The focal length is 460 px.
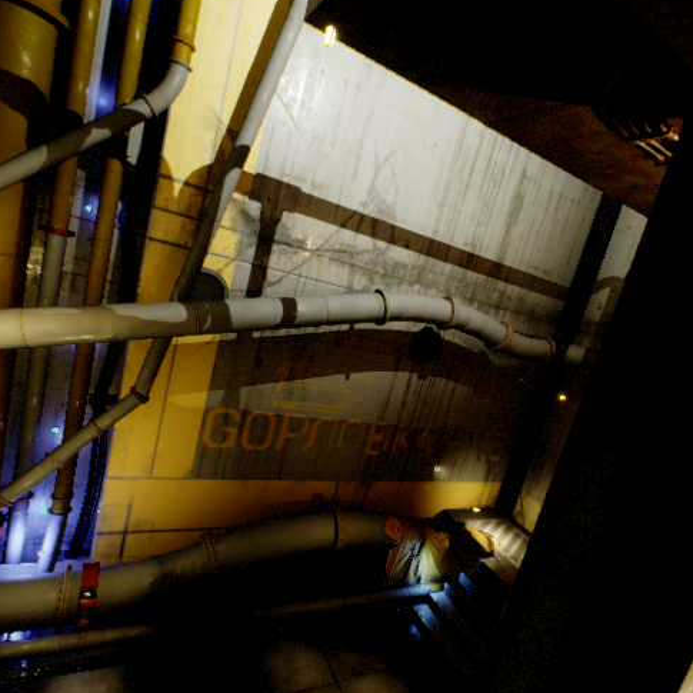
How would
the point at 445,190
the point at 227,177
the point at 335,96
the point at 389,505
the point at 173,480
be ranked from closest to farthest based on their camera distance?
the point at 227,177 < the point at 335,96 < the point at 173,480 < the point at 445,190 < the point at 389,505

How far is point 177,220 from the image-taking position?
7.43 metres

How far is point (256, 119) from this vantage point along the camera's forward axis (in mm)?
7011

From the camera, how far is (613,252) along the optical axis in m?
10.5

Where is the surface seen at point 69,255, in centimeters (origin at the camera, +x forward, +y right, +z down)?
(739, -414, -136)

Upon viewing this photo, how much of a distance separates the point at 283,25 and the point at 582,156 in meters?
4.75

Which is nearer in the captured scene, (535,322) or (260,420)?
(260,420)

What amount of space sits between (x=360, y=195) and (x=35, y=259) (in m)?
5.21

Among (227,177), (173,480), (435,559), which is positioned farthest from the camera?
(435,559)

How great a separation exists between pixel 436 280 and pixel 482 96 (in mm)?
5510

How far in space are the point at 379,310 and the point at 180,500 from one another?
198 inches

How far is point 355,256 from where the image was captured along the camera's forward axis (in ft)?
28.6

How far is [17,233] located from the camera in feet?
21.6

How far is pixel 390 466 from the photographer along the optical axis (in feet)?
34.0

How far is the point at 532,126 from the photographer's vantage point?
4.46m

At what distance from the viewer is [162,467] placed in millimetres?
8291

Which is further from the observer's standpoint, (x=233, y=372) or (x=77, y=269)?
(x=233, y=372)

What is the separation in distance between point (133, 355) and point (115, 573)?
3.47 metres

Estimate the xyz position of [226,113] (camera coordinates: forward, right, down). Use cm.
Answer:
(732, -178, -352)

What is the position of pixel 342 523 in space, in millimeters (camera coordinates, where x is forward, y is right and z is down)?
(8661, -50, 3415)

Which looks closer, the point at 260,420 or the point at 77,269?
the point at 77,269

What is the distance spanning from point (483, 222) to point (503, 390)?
419cm

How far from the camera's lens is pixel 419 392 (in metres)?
10.1
